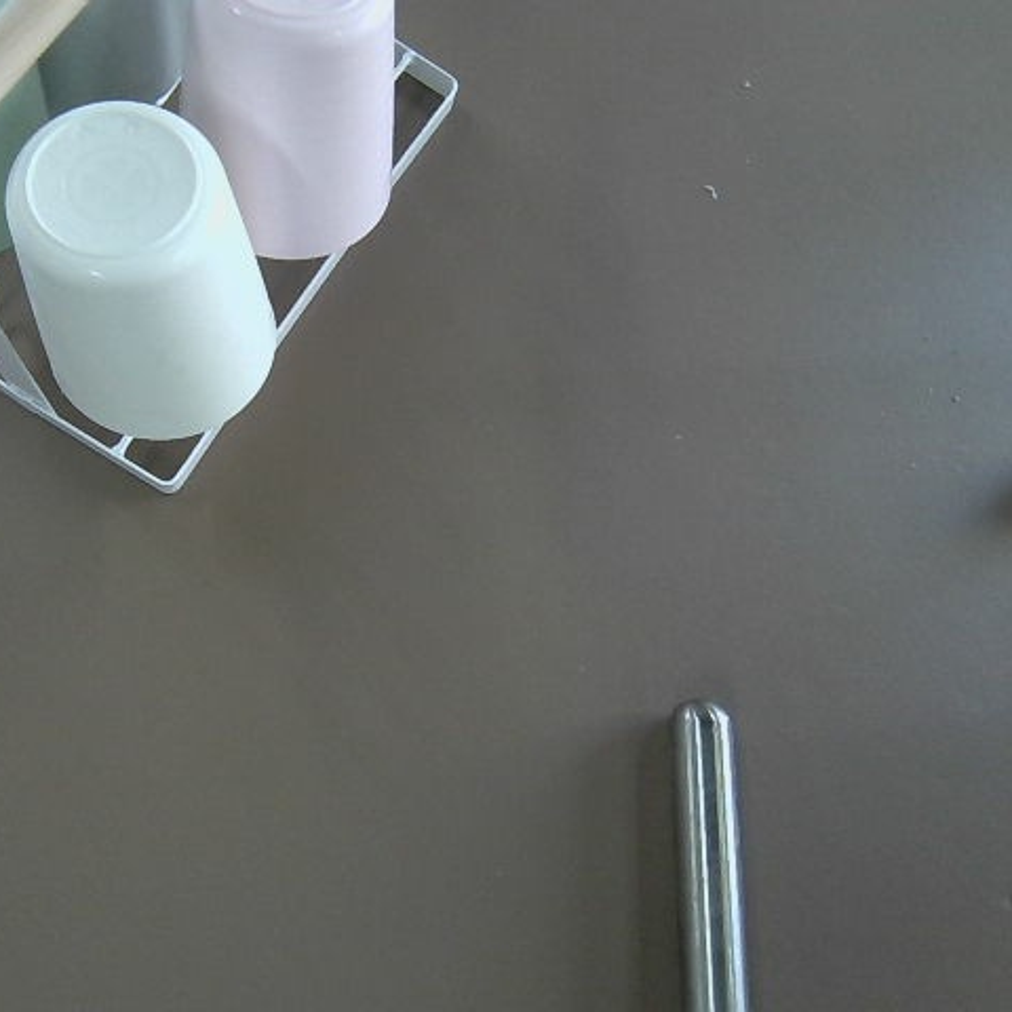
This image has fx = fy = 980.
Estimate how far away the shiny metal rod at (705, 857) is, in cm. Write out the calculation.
Real span ≈ 2.2 cm
Opposite edges: (680, 859), (739, 855)
Apparent span = sqrt((739 - 680)^2 + (859 - 855)^2) = 59 px
Distance = focal length * real span / apparent span = 980 * 2.2 / 59 = 36.5 cm
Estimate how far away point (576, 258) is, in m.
0.446
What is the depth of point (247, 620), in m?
0.393
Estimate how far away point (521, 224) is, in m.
0.446
